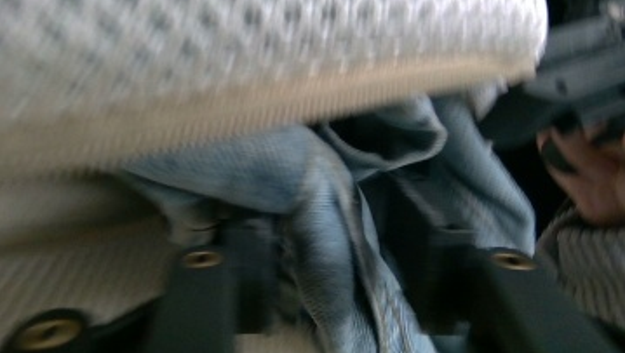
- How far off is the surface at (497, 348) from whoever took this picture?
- It's roughly 6.3 centimetres from the lens.
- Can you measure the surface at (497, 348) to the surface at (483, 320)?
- 0.6 centimetres or so.
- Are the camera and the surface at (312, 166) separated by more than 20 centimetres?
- no
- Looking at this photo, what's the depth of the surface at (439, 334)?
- The surface at (439, 334) sits about 8.4 centimetres away.
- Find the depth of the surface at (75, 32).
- Its depth is about 7.6 centimetres.
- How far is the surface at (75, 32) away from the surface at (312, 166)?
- My estimate is 6.2 centimetres.
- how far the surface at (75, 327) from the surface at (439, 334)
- Roughly 7.1 centimetres in a straight line.
